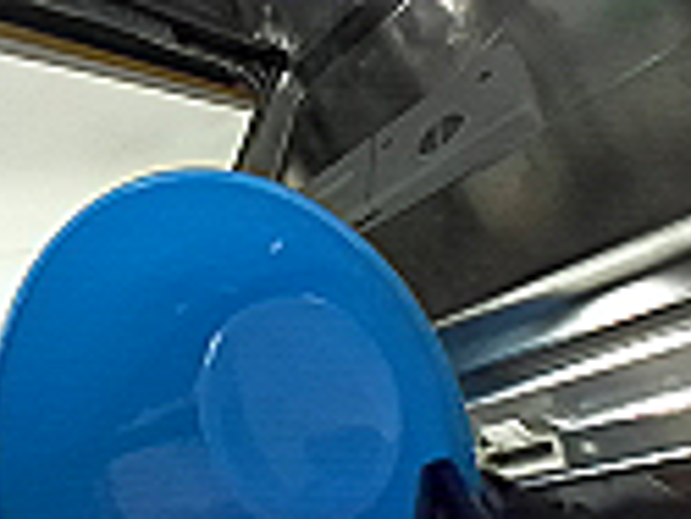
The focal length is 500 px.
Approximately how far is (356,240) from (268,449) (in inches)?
4.80

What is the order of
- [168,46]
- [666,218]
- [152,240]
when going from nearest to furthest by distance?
[666,218] → [152,240] → [168,46]

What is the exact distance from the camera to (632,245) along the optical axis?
0.137 m

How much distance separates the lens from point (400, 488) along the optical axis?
0.153m

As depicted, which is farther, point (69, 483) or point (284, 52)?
point (284, 52)

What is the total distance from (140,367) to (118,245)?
5.5 cm

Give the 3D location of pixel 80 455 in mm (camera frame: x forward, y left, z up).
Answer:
(196, 99, -74)

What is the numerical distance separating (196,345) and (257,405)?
3.5 cm

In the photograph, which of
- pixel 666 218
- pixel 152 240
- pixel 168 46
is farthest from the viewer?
pixel 168 46

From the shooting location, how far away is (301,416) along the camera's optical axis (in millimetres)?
194

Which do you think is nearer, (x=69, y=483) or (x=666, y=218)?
(x=666, y=218)

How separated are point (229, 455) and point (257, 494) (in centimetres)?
1.9

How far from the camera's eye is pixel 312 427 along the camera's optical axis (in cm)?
19.2

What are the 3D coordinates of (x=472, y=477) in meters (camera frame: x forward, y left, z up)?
(0.092, -0.024, -0.041)

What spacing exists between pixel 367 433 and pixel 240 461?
0.059 metres

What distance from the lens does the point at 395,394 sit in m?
0.167

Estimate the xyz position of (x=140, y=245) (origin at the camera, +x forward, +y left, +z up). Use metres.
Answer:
(0.178, 0.070, 0.005)

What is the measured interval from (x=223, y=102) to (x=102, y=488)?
483 millimetres

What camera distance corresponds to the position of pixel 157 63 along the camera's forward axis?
534 millimetres

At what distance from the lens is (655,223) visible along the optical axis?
133mm

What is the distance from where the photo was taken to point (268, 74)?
61.5 centimetres

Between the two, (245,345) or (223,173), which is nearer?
(223,173)

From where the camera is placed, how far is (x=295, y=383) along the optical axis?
7.69 inches
